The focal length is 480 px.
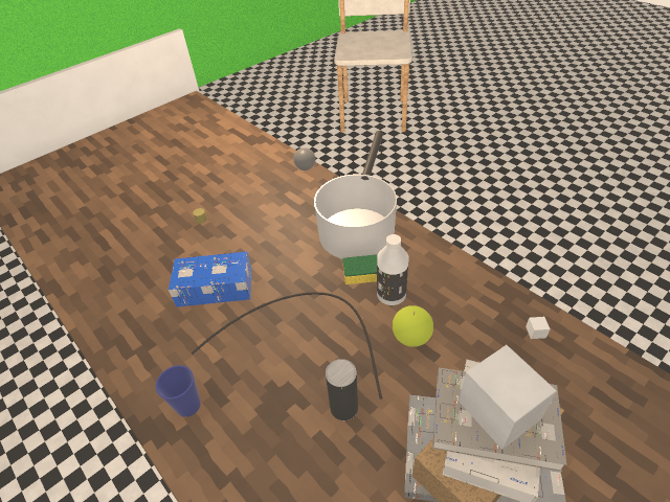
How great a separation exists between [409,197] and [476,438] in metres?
1.946

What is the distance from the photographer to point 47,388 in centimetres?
185.8

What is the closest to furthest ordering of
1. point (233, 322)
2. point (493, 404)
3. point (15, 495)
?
point (493, 404) → point (233, 322) → point (15, 495)

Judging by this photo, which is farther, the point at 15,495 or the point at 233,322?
the point at 15,495

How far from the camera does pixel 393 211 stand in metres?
1.127

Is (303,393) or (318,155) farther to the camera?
(318,155)

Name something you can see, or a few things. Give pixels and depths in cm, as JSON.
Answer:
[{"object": "ball", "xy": [304, 159], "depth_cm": 140.1}, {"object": "cube", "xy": [537, 327], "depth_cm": 97.2}, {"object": "can", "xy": [342, 389], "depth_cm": 80.4}, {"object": "pot", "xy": [356, 209], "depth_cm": 130.3}]

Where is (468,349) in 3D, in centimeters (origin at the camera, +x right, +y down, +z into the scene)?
(27.3, 20.2, 98.2)

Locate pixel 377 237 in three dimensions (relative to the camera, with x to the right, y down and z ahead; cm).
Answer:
(10.0, -3.1, 113.6)

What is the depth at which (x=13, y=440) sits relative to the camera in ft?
5.631

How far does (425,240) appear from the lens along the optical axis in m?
1.212

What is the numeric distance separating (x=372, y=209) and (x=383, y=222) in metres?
0.187

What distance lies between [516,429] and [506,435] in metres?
0.016

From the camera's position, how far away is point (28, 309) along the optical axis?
7.044ft

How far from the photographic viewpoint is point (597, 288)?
2.045 metres

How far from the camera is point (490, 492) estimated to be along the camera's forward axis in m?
0.690

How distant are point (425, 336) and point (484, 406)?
0.293 m

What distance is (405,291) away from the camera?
1.066 m
